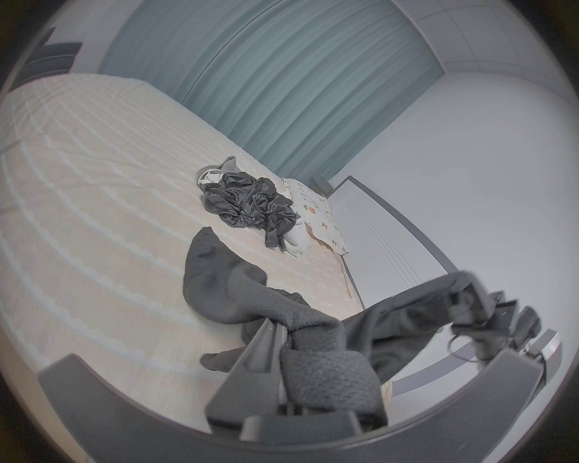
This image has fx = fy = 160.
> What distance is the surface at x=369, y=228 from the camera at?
34.8 inches.
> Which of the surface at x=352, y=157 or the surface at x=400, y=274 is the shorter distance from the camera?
The surface at x=400, y=274.
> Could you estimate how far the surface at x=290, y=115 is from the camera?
50.3 inches.
